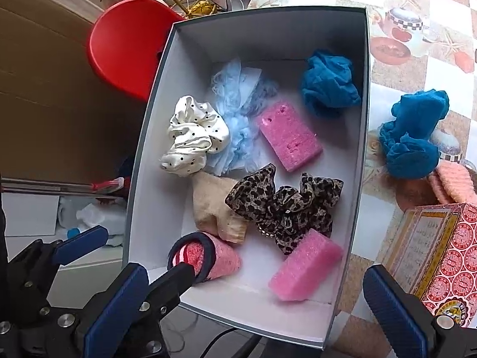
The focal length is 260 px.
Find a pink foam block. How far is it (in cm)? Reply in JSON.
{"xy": [289, 137], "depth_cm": 26.2}
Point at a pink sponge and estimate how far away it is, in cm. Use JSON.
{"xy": [304, 270], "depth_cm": 22.1}
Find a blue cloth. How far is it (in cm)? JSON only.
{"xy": [327, 88], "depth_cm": 21.1}
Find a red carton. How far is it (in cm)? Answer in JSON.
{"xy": [462, 260], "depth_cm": 9.6}
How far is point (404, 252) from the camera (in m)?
0.179
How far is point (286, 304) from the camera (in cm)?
24.6
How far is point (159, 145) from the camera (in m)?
0.261
